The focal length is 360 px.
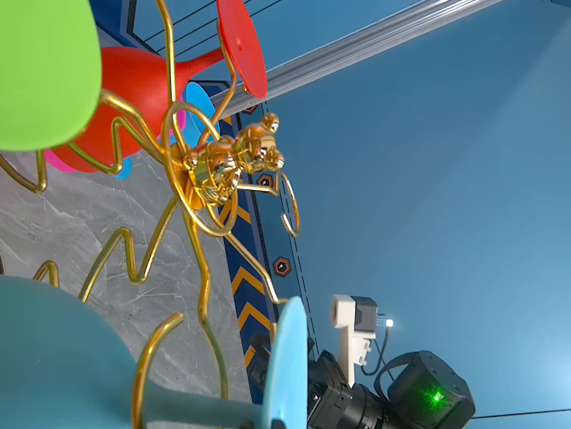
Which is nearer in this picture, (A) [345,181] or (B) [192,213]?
(B) [192,213]

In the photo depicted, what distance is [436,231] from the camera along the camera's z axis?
769mm

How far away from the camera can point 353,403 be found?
390 millimetres

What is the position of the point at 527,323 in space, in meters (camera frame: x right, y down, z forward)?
(0.448, 0.191, 0.701)

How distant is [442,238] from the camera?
763 mm

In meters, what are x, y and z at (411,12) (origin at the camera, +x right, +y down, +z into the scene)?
(0.260, -0.393, 0.804)

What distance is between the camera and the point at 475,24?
0.79 metres

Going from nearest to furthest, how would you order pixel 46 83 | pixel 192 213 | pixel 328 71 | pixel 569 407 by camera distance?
pixel 46 83
pixel 192 213
pixel 569 407
pixel 328 71

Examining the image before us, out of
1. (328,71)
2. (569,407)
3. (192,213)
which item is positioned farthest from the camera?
(328,71)

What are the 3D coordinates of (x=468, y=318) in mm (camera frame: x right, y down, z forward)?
(355, 192, 731)

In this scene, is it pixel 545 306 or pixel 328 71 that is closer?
pixel 545 306

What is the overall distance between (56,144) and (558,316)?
32.88 inches

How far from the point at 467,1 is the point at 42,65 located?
889mm

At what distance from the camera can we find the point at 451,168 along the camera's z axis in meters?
0.77

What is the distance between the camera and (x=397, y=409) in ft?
1.30

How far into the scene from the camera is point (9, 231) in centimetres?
37.3

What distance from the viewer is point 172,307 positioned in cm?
60.0

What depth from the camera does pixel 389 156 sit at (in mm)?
817

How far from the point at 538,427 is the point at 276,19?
865 millimetres

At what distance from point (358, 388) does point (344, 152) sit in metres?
0.55

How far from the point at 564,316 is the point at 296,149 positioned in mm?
609

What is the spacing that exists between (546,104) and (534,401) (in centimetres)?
51.7

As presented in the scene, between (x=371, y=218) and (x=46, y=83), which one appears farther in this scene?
(x=371, y=218)
